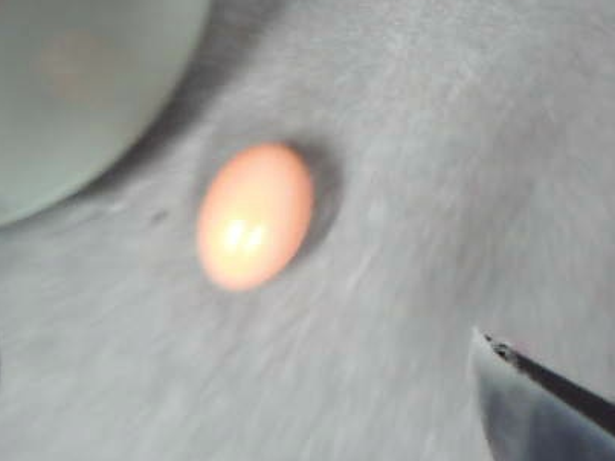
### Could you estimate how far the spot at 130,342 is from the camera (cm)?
29.4 cm

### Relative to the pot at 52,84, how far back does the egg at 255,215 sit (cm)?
3.9 cm

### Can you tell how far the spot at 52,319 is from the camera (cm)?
30.0 cm

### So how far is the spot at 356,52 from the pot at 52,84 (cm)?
13.8 cm

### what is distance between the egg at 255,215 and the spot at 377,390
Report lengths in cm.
8.4 cm

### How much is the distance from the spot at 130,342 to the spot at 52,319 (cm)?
3.9 cm

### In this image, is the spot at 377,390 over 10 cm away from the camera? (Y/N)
Y

